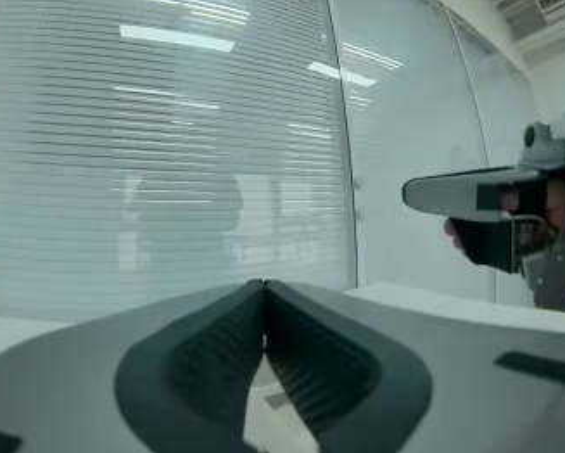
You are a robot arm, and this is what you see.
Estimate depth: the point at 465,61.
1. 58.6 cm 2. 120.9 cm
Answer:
2.
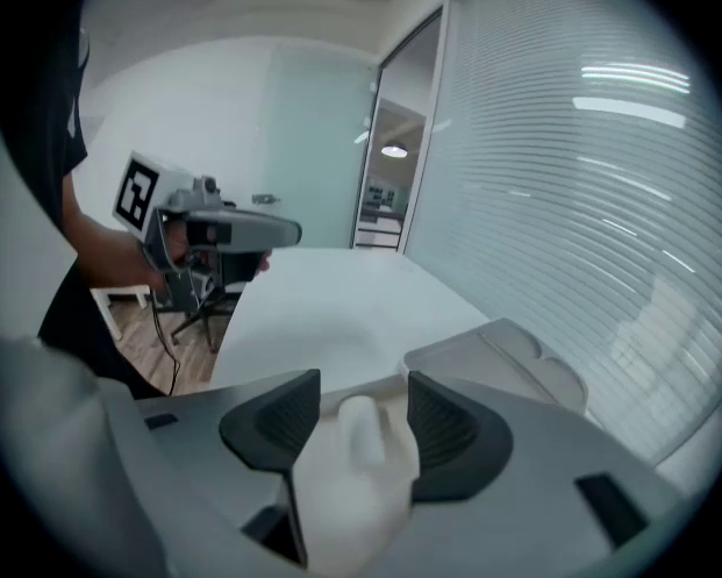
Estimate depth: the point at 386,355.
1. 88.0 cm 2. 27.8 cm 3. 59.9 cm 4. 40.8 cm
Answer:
2.
